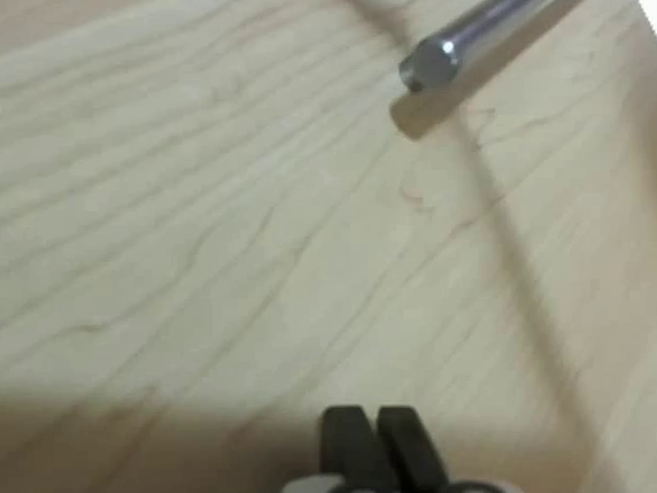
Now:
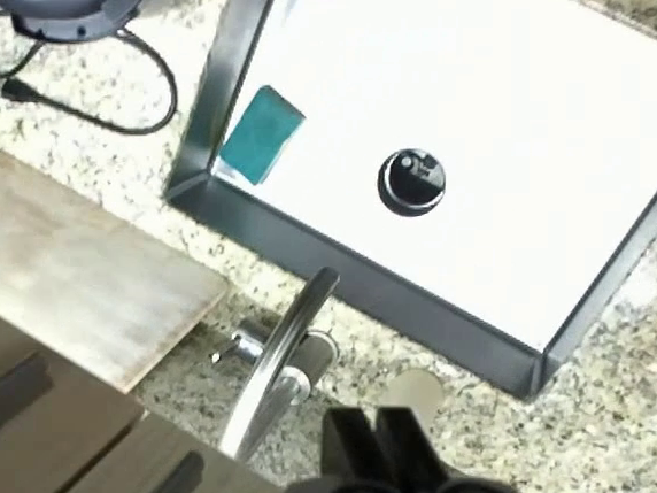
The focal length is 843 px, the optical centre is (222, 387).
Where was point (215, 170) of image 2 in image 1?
out of view
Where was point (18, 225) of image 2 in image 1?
out of view
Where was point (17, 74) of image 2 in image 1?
out of view
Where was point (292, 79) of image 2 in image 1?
out of view
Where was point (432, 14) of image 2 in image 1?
out of view
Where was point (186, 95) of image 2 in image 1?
out of view
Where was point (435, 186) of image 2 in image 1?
out of view
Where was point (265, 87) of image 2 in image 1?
out of view
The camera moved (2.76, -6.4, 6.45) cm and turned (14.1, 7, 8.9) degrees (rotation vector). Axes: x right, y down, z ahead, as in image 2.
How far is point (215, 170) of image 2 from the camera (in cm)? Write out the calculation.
In image 1: out of view, so can't triangulate
Depth by eye ~ 114.1 cm
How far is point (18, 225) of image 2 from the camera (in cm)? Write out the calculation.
In image 1: out of view, so can't triangulate
Depth by eye ~ 102.2 cm
